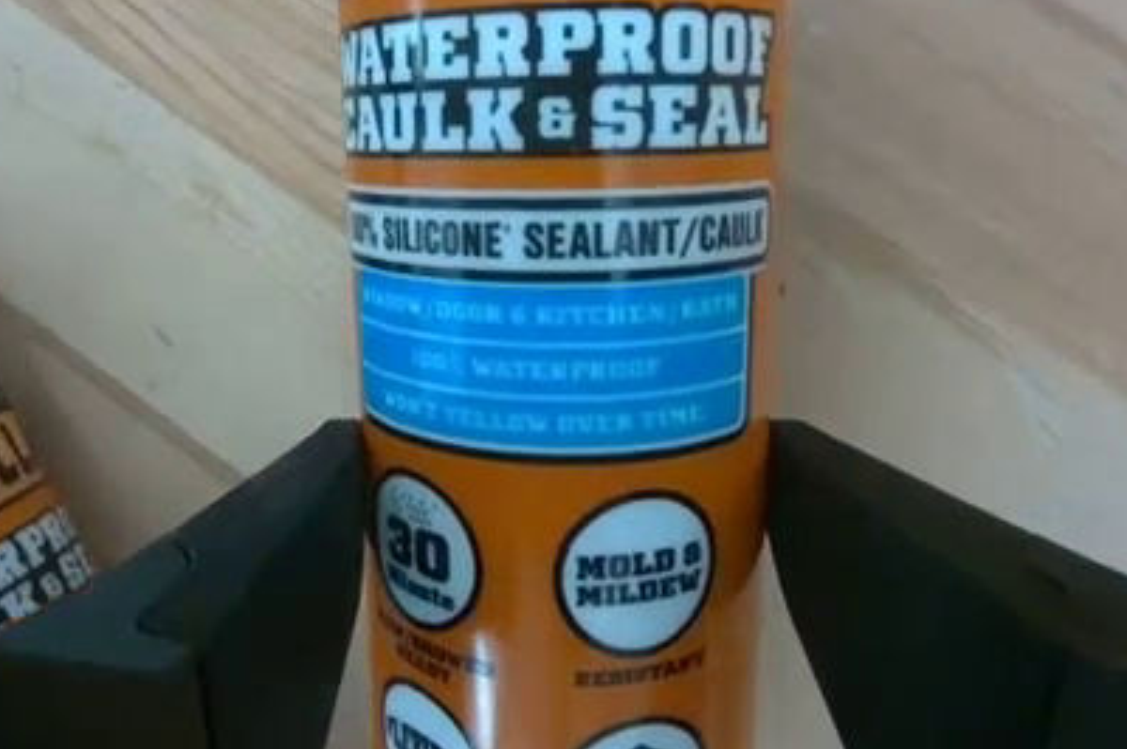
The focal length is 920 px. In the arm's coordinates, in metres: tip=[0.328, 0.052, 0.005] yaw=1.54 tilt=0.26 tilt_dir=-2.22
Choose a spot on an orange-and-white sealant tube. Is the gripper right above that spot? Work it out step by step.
Orange-and-white sealant tube: at (567, 49)
Where the gripper would land: (567, 449)
Gap right in the picture ≈ 0.002 m
Gap up in the picture ≈ 0.045 m
Picture right, in the arm's axes = (cos(yaw), sin(yaw)) = (cos(1.54), sin(1.54)) = (0.031, 1.000)
Picture up, in the arm's axes = (-sin(yaw), cos(yaw)) = (-1.000, 0.031)
Move = gap right · picture right + gap up · picture up = 0.002 · (0.031, 1.000) + 0.045 · (-1.000, 0.031) = (-0.045, 0.003) m
Target = tip + move = (0.328, 0.052) + (-0.045, 0.003) = (0.283, 0.055) m
Length of the move = √((-0.045)² + 0.003²) = 0.045 m
Lined up (within 0.02 m)? 0.045 ≥ 0.02, so no
